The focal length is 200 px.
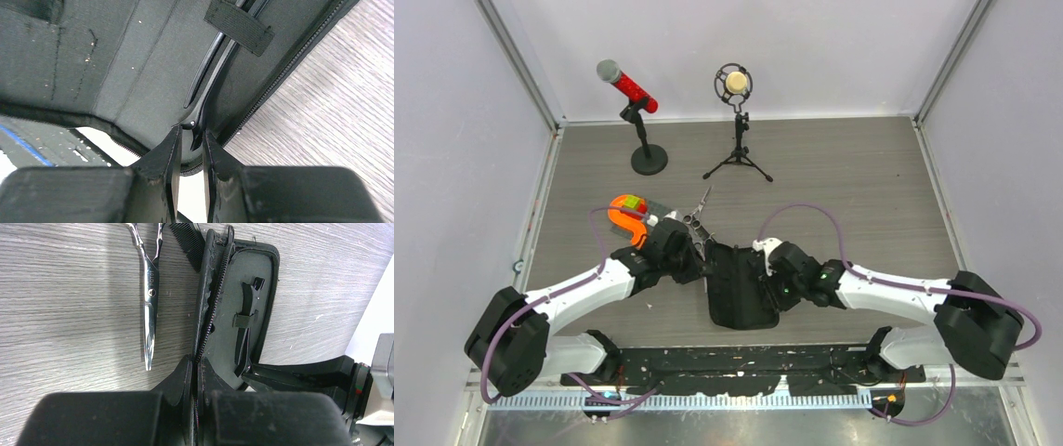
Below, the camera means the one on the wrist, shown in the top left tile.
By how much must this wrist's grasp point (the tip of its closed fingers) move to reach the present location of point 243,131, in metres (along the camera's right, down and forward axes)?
(0.038, -0.002, 0.004)

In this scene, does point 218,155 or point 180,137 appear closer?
point 218,155

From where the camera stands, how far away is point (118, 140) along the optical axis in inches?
6.95

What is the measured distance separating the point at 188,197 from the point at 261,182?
0.172 m

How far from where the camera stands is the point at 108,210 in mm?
37

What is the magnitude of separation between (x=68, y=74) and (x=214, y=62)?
10.8 centimetres

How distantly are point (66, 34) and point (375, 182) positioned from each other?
0.776 feet

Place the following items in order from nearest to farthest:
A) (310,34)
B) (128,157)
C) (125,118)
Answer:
(310,34)
(125,118)
(128,157)

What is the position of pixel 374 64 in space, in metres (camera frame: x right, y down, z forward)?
(0.104, -0.028, 0.117)

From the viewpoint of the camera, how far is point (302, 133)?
142 mm

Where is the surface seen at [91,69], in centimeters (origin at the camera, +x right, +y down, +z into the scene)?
(-8.3, -3.3, 15.6)

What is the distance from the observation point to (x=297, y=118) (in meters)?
0.140

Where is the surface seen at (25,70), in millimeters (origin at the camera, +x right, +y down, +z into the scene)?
(-112, -27, 128)

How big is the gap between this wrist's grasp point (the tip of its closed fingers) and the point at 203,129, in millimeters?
11

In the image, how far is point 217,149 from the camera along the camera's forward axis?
103 millimetres

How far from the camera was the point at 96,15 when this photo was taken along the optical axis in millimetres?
138

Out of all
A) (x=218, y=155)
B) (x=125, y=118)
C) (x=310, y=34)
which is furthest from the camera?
(x=125, y=118)

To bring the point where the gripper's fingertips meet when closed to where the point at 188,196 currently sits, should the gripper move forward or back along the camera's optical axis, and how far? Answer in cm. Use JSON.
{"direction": "forward", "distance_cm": 4.1}

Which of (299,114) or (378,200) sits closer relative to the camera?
(378,200)

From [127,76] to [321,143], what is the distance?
0.153m

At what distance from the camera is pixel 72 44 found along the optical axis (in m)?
0.140

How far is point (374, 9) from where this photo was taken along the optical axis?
109mm

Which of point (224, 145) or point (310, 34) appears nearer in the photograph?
point (310, 34)

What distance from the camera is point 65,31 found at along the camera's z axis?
0.133 m

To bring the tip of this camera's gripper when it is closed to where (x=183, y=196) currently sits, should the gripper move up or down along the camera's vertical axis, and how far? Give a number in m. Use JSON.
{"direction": "down", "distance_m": 0.065}

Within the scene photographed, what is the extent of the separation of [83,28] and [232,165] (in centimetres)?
13.6

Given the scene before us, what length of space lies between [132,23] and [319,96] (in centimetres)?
13.9
